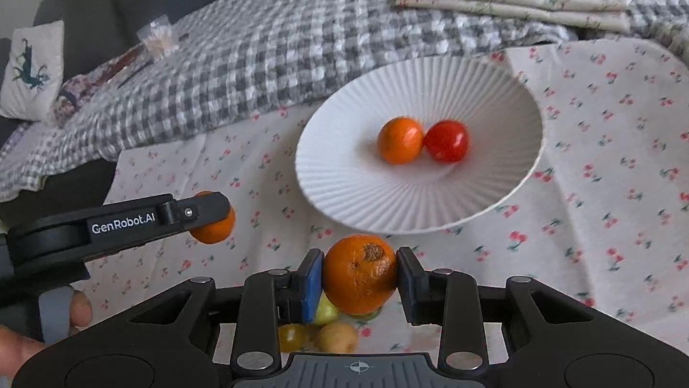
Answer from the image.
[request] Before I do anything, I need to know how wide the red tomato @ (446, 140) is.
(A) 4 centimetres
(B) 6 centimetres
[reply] A
